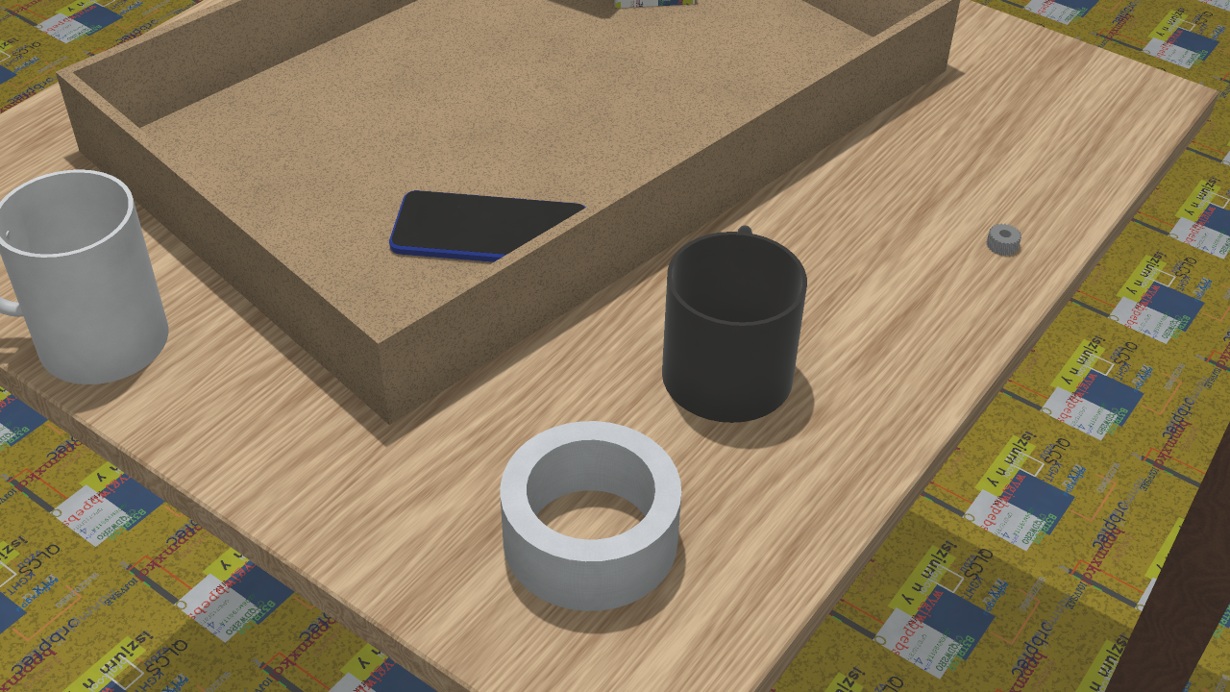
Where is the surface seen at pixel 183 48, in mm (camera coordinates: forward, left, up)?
(1167, 345, 237)

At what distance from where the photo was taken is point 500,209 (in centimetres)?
110.0

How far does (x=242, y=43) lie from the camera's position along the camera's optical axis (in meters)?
1.207

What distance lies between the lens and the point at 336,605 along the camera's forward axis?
869 mm

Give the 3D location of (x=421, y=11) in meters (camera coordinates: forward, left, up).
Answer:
(1.307, 0.173, 0.300)

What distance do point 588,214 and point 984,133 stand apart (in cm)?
38.6

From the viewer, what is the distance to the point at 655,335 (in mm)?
1022

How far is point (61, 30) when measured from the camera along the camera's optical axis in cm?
282.4

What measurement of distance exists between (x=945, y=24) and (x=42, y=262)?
2.401 ft

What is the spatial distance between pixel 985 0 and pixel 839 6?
5.855ft

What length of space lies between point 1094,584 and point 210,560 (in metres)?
1.168

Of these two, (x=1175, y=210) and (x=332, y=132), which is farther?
(x=1175, y=210)

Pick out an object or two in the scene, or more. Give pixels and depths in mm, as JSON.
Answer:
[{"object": "gear", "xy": [1003, 239], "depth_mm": 1083}, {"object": "mug", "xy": [726, 352], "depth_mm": 919}]

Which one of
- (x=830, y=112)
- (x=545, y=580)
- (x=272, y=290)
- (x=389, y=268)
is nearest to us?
(x=545, y=580)

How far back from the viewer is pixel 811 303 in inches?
41.25

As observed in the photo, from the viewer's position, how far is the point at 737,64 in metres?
1.255

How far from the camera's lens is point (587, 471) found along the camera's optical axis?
0.909 meters

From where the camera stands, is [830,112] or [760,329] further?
[830,112]
